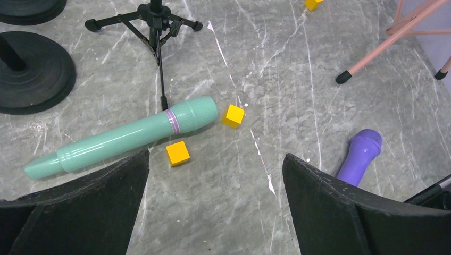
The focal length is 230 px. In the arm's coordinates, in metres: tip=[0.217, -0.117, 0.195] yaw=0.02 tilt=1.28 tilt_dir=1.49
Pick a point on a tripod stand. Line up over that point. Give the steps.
Tripod stand: pixel (152, 13)
Where the gripper would land: (177, 188)
Offset right in the image ≈ -0.061 m
Offset up in the image ≈ 0.198 m
Image right, in the arm's axes = (cos(yaw), sin(yaw)) = (cos(0.02), sin(0.02)) = (1.000, 0.020)
Image up, in the arm's axes = (-sin(yaw), cos(yaw)) = (-0.020, 1.000)
Move = offset right × image right + offset up × image up = -0.061 × (1.000, 0.020) + 0.198 × (-0.020, 1.000) = (-0.065, 0.197) m
Target = tip + move = (0.217, -0.117) + (-0.065, 0.197) = (0.152, 0.080) m
Length of the move = √((-0.065)² + 0.197²) = 0.207 m
Lined up already (within 0.02 m)? 0.207 ≥ 0.02, so no
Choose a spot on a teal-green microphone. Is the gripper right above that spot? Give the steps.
Teal-green microphone: pixel (193, 113)
Where the gripper would land: (177, 188)
Offset right in the image ≈ 0.007 m
Offset up in the image ≈ 0.094 m
Image right, in the arm's axes = (cos(yaw), sin(yaw)) = (cos(0.02), sin(0.02)) = (1.000, 0.020)
Image up, in the arm's axes = (-sin(yaw), cos(yaw)) = (-0.020, 1.000)
Move = offset right × image right + offset up × image up = 0.007 × (1.000, 0.020) + 0.094 × (-0.020, 1.000) = (0.005, 0.094) m
Target = tip + move = (0.217, -0.117) + (0.005, 0.094) = (0.222, -0.023) m
Length of the move = √(0.005² + 0.094²) = 0.094 m
Lined up (within 0.02 m)? 0.094 ≥ 0.02, so no
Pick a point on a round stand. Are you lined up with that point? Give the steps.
Round stand: pixel (38, 74)
Where the gripper would land: (177, 188)
Offset right in the image ≈ -0.189 m
Offset up in the image ≈ 0.130 m
Image right, in the arm's axes = (cos(yaw), sin(yaw)) = (cos(0.02), sin(0.02)) = (1.000, 0.020)
Image up, in the arm's axes = (-sin(yaw), cos(yaw)) = (-0.020, 1.000)
Move = offset right × image right + offset up × image up = -0.189 × (1.000, 0.020) + 0.130 × (-0.020, 1.000) = (-0.192, 0.126) m
Target = tip + move = (0.217, -0.117) + (-0.192, 0.126) = (0.025, 0.009) m
Length of the move = √((-0.192)² + 0.126²) = 0.230 m
Lined up (within 0.02 m)? 0.230 ≥ 0.02, so no
